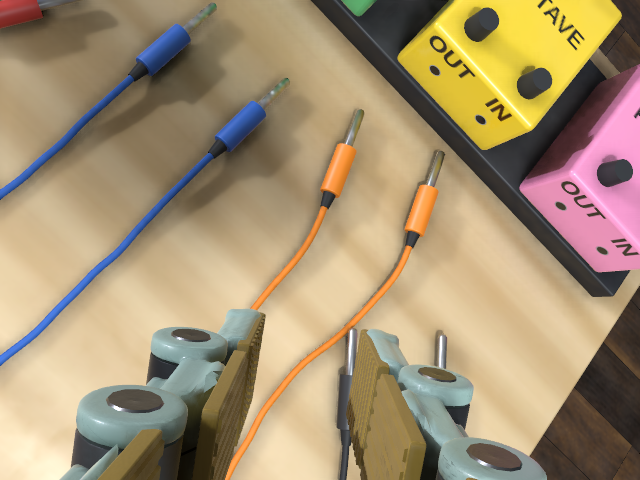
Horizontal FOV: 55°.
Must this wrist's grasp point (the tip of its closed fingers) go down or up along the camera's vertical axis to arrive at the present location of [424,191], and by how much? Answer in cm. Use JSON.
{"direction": "up", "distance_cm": 8.0}

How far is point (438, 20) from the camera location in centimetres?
36.4

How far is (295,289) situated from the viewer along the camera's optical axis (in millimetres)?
397

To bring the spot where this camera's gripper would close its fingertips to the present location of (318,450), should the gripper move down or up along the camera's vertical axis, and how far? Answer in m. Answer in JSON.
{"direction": "down", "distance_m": 0.088}

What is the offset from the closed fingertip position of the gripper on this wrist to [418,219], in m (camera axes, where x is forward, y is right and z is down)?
(0.222, 0.072, -0.061)

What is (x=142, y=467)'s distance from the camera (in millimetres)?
102

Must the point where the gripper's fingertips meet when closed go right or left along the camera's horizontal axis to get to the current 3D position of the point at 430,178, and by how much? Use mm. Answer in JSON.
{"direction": "right", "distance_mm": 82}

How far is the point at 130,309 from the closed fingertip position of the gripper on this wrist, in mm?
201

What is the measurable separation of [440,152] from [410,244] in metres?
0.071

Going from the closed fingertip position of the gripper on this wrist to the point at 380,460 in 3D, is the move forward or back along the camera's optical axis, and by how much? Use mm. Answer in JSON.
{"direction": "back", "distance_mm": 46}

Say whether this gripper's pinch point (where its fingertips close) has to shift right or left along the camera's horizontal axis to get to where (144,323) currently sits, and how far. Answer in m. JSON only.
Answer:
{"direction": "left", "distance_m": 0.100}

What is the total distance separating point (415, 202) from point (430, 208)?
11 mm

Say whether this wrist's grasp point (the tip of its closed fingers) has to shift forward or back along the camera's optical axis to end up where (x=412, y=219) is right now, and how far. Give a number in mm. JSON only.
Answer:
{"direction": "forward", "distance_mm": 223}

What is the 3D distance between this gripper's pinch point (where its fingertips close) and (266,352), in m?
0.196

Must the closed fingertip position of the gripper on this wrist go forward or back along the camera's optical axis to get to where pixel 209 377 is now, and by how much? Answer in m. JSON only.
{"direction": "back", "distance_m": 0.049}

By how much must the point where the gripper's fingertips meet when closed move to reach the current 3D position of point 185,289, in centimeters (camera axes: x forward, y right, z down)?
(18.1, -7.8, -1.6)

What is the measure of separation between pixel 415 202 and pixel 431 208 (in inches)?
0.46

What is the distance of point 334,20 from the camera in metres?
0.421

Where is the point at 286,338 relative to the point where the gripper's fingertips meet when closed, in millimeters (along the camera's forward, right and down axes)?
(198, -17, 16)

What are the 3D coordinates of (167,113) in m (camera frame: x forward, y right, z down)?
(0.384, -0.096, -0.079)
